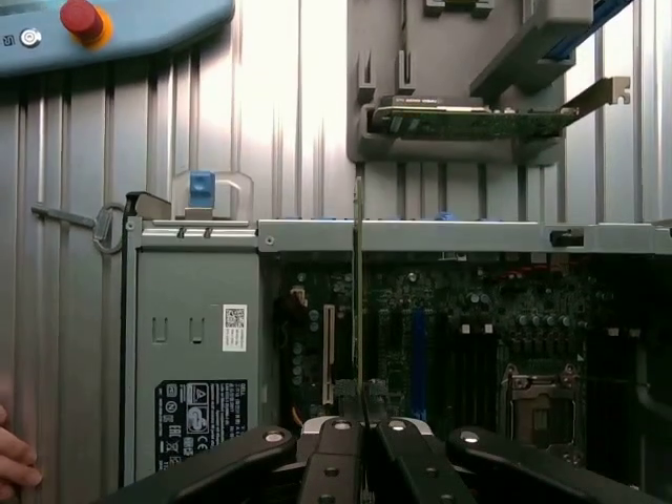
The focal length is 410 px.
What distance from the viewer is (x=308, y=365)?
37.2 centimetres

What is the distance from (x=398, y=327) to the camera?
1.230 feet

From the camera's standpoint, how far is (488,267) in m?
0.38

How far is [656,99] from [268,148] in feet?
1.28

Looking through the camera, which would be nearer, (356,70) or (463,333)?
(463,333)

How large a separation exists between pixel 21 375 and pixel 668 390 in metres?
0.58

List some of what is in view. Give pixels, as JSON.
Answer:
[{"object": "ram", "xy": [359, 314]}]

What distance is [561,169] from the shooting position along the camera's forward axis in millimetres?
404

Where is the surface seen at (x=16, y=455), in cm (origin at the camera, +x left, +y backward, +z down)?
(28.5, -36.6, 17.7)

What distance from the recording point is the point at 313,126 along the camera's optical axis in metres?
0.39

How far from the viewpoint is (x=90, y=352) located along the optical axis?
0.38 metres

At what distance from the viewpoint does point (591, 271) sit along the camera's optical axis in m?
0.39

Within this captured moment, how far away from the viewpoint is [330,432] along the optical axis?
10.4 cm

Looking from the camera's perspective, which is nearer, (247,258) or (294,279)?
(247,258)

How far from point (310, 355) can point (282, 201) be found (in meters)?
0.14

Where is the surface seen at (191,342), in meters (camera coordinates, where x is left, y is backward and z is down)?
(0.078, -0.225, 0.047)

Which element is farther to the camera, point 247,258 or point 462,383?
point 462,383

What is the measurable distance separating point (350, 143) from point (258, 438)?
13.08 inches
